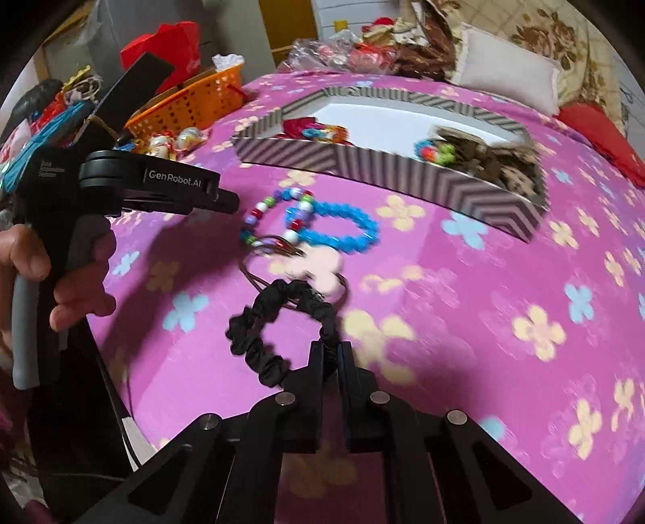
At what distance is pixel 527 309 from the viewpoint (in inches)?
4.83

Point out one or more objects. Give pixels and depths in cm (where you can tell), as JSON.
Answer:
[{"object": "striped box", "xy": [387, 169], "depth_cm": 18.0}, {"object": "blue bead bracelet", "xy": [343, 226]}, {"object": "multicoloured bead bracelet", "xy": [266, 214]}, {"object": "black scrunchie", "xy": [262, 323], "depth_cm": 14.9}, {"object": "pink mouse-shaped hair tie", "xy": [319, 266]}]

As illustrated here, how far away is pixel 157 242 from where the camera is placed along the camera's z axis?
22.1 cm

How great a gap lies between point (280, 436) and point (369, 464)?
66 millimetres

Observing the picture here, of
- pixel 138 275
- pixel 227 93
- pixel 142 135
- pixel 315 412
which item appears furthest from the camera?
pixel 227 93

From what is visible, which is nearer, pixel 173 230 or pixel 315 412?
pixel 315 412

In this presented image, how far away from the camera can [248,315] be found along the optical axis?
147 mm

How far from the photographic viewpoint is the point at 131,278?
19.9cm

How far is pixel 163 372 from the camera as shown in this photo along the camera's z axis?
0.139 meters

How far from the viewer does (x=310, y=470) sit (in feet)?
0.324

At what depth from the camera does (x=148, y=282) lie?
19.0 cm

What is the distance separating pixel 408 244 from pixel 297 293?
0.274 feet

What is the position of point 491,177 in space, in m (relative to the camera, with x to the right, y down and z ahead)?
(0.144, -0.095, 0.165)

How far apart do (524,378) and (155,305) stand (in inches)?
10.59

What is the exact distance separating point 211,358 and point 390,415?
0.119 metres

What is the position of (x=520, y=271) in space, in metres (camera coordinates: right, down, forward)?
(0.140, -0.010, 0.138)

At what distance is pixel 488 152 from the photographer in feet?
0.563

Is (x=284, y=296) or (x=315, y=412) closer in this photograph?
(x=315, y=412)
